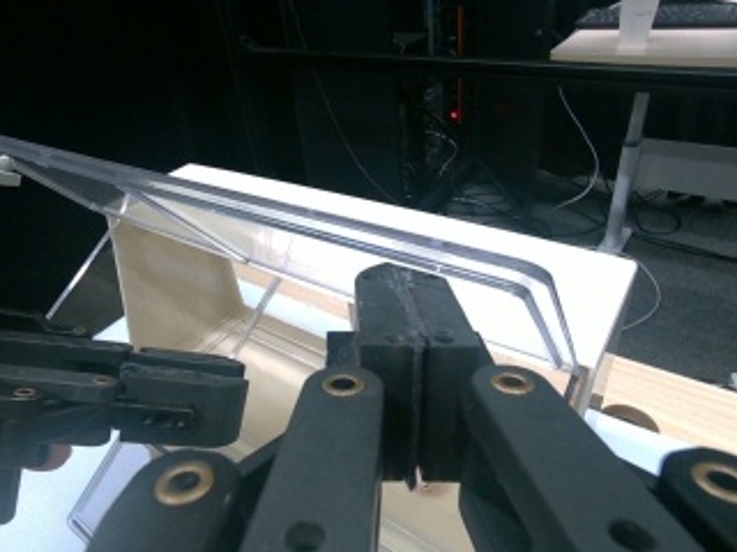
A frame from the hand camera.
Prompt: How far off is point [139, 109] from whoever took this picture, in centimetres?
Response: 102.1

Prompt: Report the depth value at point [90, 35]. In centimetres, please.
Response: 89.8

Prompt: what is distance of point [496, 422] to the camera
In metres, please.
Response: 0.064

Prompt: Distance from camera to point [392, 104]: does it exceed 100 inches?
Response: No

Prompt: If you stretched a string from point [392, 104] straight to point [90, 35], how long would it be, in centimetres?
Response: 78.7

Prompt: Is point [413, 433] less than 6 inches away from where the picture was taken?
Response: Yes

